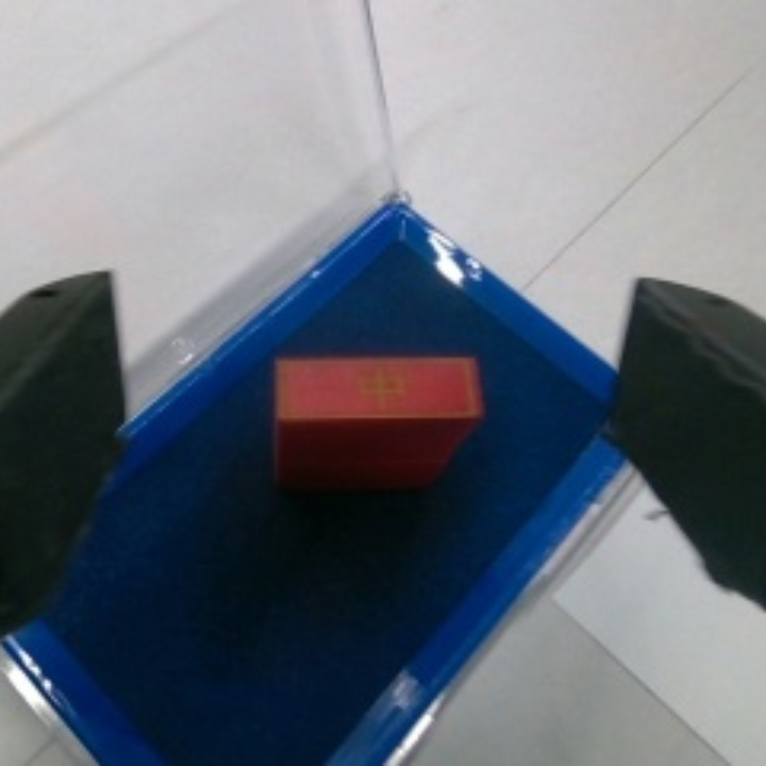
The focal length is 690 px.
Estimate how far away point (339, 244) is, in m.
0.17
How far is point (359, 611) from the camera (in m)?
0.14
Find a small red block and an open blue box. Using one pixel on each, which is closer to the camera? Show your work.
Small red block: at (378, 419), depth ≈ 10.9 cm
Open blue box: at (173, 636), depth ≈ 13.1 cm
Compare the depths: 10.9 < 13.1
Closer: small red block
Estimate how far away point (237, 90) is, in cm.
21.0
